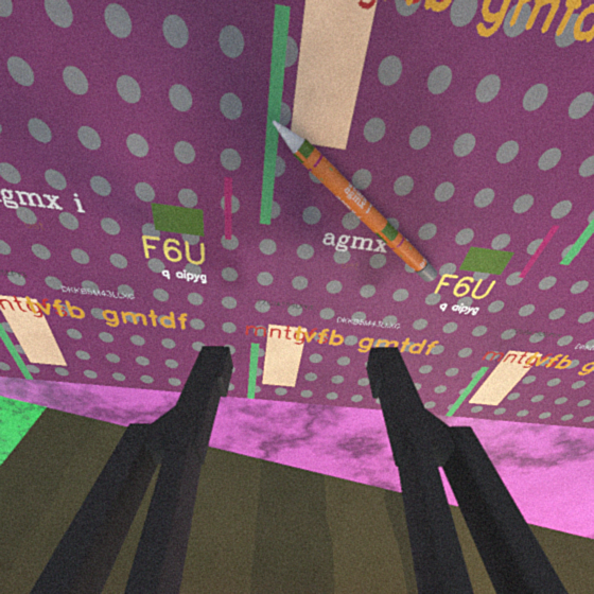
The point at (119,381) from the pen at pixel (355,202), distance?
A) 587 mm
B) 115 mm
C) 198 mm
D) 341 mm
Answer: C)
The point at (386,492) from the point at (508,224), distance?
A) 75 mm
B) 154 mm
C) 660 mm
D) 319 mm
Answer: C)
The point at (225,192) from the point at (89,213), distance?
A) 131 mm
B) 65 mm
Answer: B)
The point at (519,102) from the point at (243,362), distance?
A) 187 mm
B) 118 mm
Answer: A)
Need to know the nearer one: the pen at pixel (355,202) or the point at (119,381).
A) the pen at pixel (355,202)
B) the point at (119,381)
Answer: A)
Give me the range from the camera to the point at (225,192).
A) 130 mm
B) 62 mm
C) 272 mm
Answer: A)
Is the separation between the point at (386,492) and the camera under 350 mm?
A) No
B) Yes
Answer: A)
